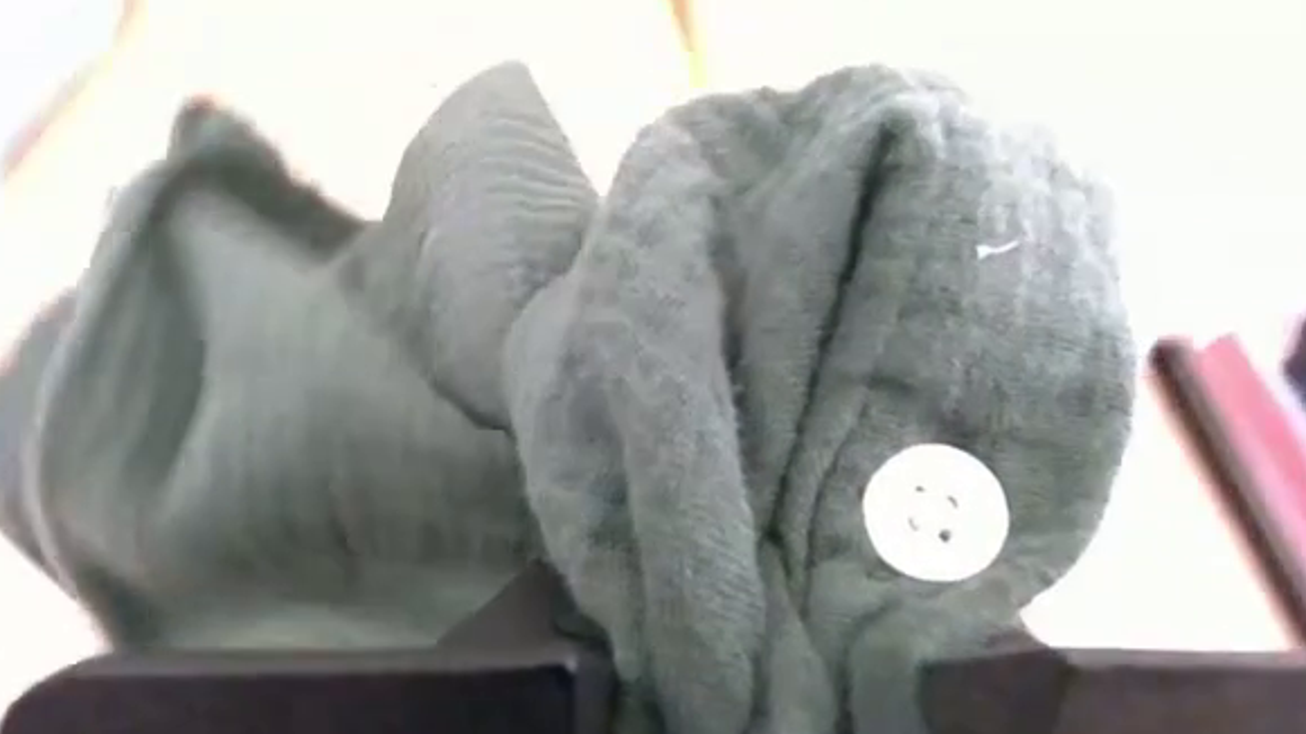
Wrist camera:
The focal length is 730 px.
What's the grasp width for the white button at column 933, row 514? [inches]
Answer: 0.5 inches.
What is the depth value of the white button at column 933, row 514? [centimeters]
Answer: 6.8 centimeters.
